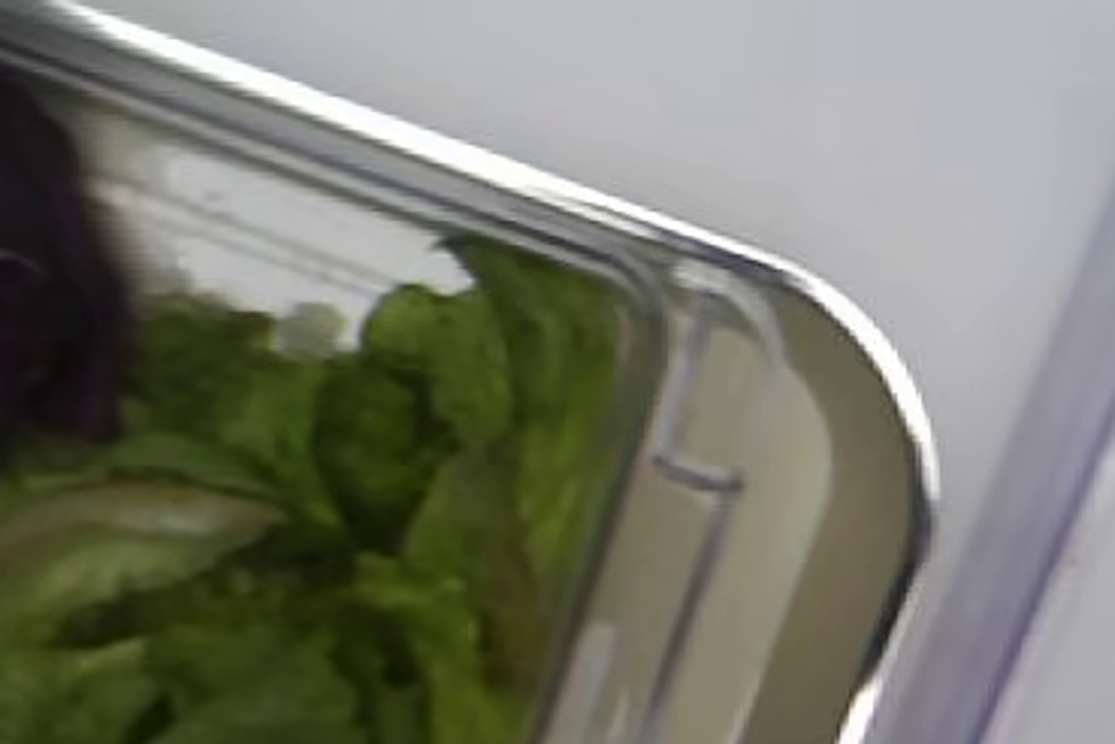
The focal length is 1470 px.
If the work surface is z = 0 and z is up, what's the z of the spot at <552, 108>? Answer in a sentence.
It's 0 in up.
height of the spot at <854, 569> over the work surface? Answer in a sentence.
It's 0 in up.
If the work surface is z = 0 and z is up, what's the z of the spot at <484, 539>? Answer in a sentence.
Its height is 1 in.
